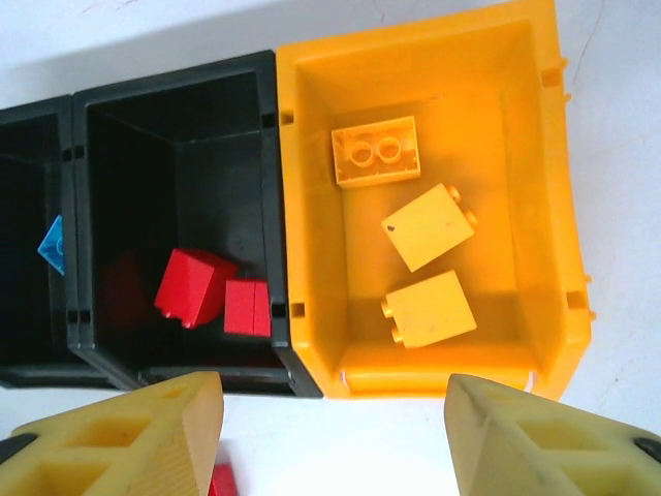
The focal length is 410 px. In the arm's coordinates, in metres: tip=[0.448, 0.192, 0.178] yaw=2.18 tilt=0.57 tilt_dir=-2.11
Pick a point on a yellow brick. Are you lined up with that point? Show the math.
Yellow brick: at (430, 310)
Where the gripper would land: (392, 322)
Offset right in the picture: about 0.020 m
Offset up in the picture: about 0.007 m
Picture right, in the arm's axes = (cos(yaw), sin(yaw)) = (cos(2.18), sin(2.18)) = (-0.572, 0.820)
Picture up, in the arm's axes = (-sin(yaw), cos(yaw)) = (-0.820, -0.572)
Move = offset right * picture right + offset up * picture up = 0.020 * (-0.572, 0.820) + 0.007 * (-0.820, -0.572) = (-0.017, 0.012) m
Target = tip + move = (0.448, 0.192) + (-0.017, 0.012) = (0.431, 0.204) m
Distance to move = sqrt((-0.017)^2 + 0.012^2) = 0.021 m
Lined up (within 0.02 m)? 0.021 >= 0.02, so no
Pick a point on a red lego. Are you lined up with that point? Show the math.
Red lego: at (191, 291)
Where the gripper would land: (392, 322)
Offset right in the picture: about -0.123 m
Offset up in the picture: about 0.014 m
Picture right, in the arm's axes = (cos(yaw), sin(yaw)) = (cos(2.18), sin(2.18)) = (-0.572, 0.820)
Picture up, in the arm's axes = (-sin(yaw), cos(yaw)) = (-0.820, -0.572)
Move = offset right * picture right + offset up * picture up = -0.123 * (-0.572, 0.820) + 0.014 * (-0.820, -0.572) = (0.059, -0.109) m
Target = tip + move = (0.448, 0.192) + (0.059, -0.109) = (0.507, 0.083) m
Distance to move = sqrt(0.059^2 + (-0.109)^2) = 0.124 m
Lined up (within 0.02 m)? 0.124 >= 0.02, so no
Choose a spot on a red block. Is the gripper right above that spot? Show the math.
Red block: at (223, 470)
Where the gripper would land: (392, 322)
Offset right in the picture: about -0.116 m
Offset up in the picture: about -0.108 m
Picture right, in the arm's axes = (cos(yaw), sin(yaw)) = (cos(2.18), sin(2.18)) = (-0.572, 0.820)
Picture up, in the arm's axes = (-sin(yaw), cos(yaw)) = (-0.820, -0.572)
Move = offset right * picture right + offset up * picture up = -0.116 * (-0.572, 0.820) + (-0.108) * (-0.820, -0.572) = (0.155, -0.033) m
Target = tip + move = (0.448, 0.192) + (0.155, -0.033) = (0.603, 0.159) m
Distance to move = sqrt(0.155^2 + (-0.033)^2) = 0.158 m
Lined up (within 0.02 m)? 0.158 >= 0.02, so no
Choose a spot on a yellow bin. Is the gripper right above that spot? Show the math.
Yellow bin: at (476, 74)
Where the gripper would land: (392, 322)
Offset right in the picture: about 0.044 m
Offset up in the picture: about 0.129 m
Picture right, in the arm's axes = (cos(yaw), sin(yaw)) = (cos(2.18), sin(2.18)) = (-0.572, 0.820)
Picture up, in the arm's axes = (-sin(yaw), cos(yaw)) = (-0.820, -0.572)
Move = offset right * picture right + offset up * picture up = 0.044 * (-0.572, 0.820) + 0.129 * (-0.820, -0.572) = (-0.131, -0.038) m
Target = tip + move = (0.448, 0.192) + (-0.131, -0.038) = (0.317, 0.154) m
Distance to move = sqrt((-0.131)^2 + (-0.038)^2) = 0.136 m
Lined up (within 0.02 m)? 0.136 >= 0.02, so no
